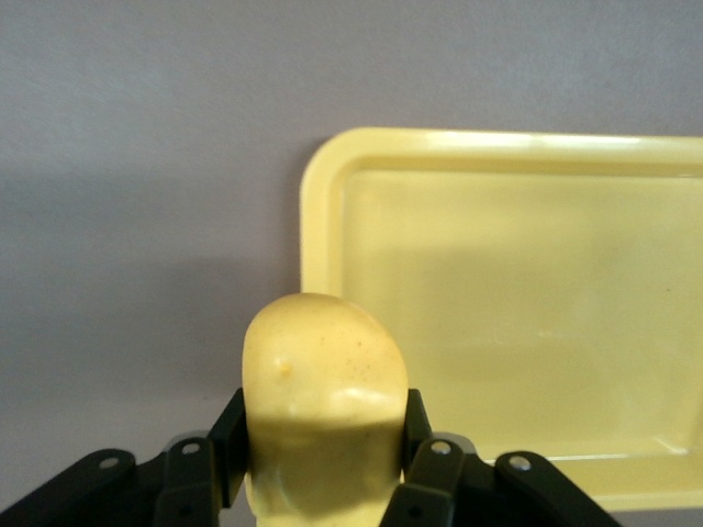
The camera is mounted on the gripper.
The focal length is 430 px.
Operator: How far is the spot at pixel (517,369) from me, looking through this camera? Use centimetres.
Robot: The camera is 30.7 cm from the spot at pixel (517,369).
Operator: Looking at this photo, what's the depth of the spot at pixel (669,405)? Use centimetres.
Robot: Depth: 32.1 cm.
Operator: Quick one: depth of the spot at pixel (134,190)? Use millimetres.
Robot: Roughly 254 mm from the viewpoint.
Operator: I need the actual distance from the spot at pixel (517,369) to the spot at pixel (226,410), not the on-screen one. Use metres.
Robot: Somewhere around 0.232 m.
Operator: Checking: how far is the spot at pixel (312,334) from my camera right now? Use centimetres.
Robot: About 13.8 cm from the camera.
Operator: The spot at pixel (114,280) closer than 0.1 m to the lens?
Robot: No.
